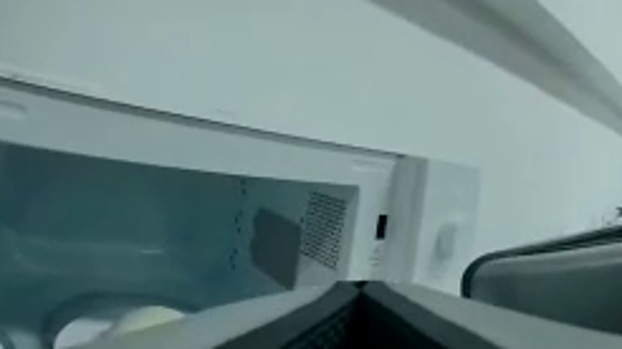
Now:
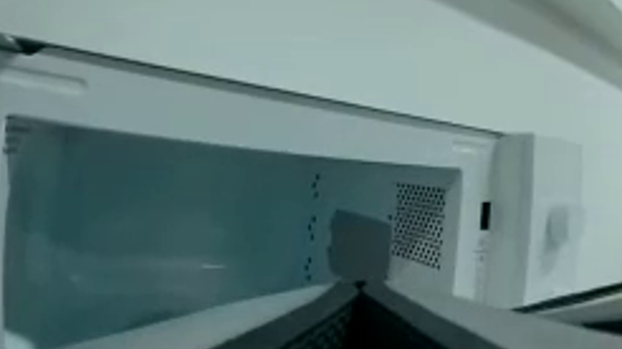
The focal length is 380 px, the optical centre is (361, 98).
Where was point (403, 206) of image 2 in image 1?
[312, 212]
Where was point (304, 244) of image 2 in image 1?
[232, 235]
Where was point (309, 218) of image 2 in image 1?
[237, 213]
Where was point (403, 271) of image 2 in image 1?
[307, 270]
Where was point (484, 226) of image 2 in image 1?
[379, 235]
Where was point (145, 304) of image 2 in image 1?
[81, 284]
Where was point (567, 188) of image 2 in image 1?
[459, 207]
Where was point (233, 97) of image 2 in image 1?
[149, 122]
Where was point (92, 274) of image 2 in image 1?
[33, 254]
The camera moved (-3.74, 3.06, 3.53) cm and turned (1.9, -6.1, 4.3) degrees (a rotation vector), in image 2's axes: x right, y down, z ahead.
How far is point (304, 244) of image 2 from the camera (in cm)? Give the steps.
In image 1: (232, 235)
Lens distortion: too large to triangulate
Depth by eye ≈ 46.2 cm
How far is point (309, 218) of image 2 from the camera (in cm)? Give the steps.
In image 1: (237, 213)
Lens distortion: too large to triangulate
Depth by eye ≈ 46.2 cm
